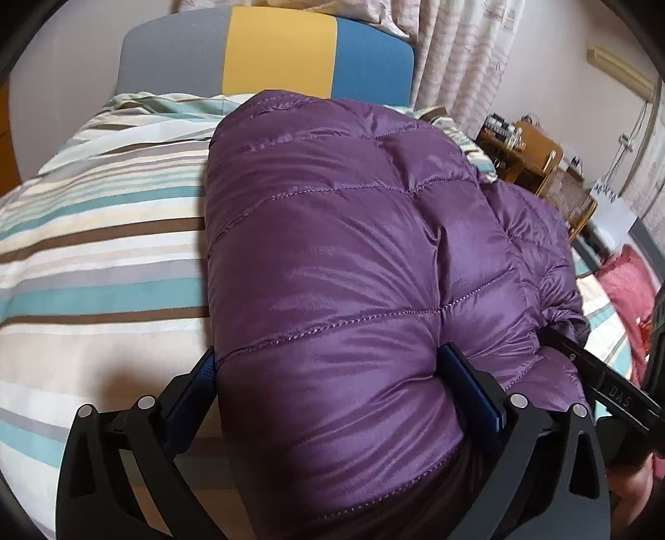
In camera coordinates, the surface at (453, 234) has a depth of 4.6 in.
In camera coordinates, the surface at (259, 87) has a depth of 25.2 in.
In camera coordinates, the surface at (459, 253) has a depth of 4.5 in.
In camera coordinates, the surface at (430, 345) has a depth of 3.9 in.
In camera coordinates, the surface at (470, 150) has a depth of 27.6 in.
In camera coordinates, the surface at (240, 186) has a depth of 4.9 in.
